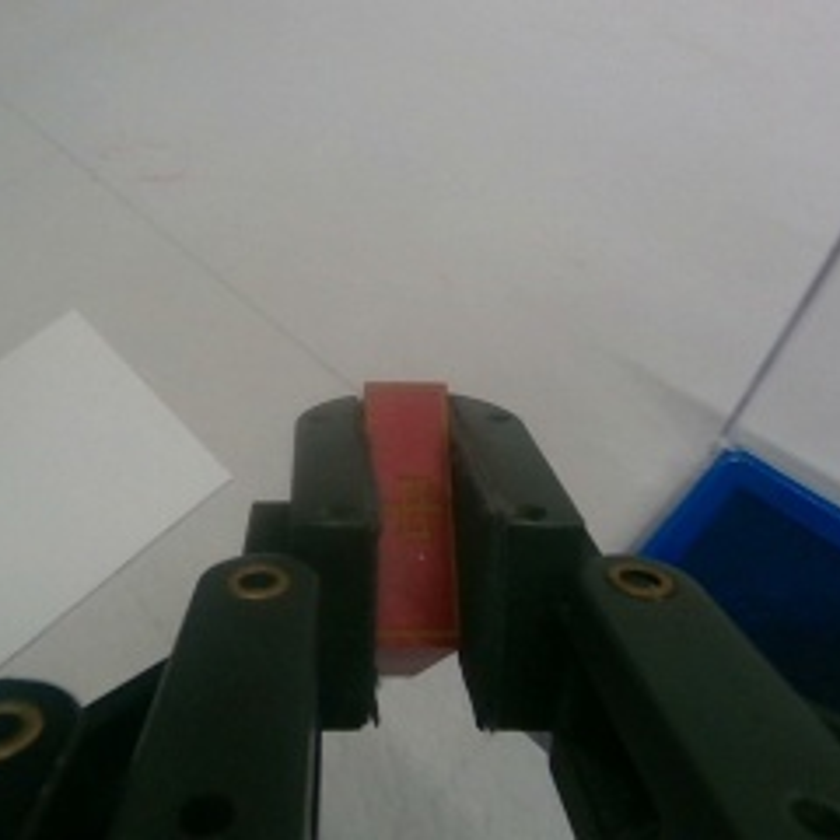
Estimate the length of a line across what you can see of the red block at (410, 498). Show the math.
True size ≈ 3.9 cm
Edges: (406, 381), (418, 671)
Size in the image = √((418 − 406)² + (671 − 381)²) = 290 px
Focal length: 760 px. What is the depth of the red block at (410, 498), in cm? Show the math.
Depth = focal length × true size / size in the image = 760 × 3.9 / 290 = 10.2 cm
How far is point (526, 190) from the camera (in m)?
0.28
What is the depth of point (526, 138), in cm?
30.1
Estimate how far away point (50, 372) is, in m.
0.27
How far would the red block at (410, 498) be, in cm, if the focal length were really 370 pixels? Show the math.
Depth = focal length × true size / size in the image = 370 × 3.9 / 290 = 5.0 cm
